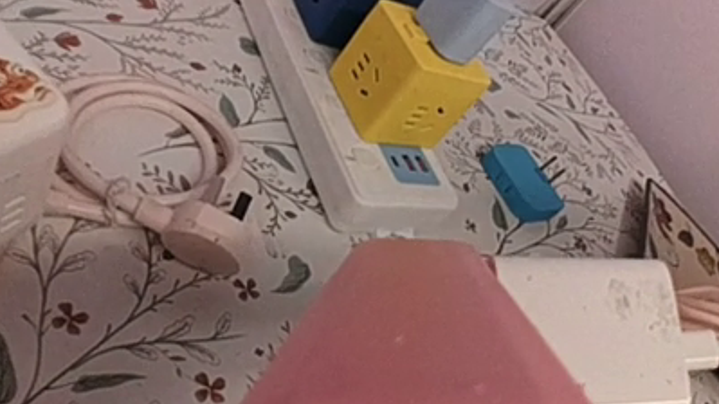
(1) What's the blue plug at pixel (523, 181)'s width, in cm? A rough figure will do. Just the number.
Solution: 7
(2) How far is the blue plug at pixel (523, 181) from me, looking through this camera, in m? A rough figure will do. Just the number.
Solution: 0.45
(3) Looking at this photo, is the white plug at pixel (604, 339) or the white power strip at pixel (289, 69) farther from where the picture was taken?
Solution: white power strip
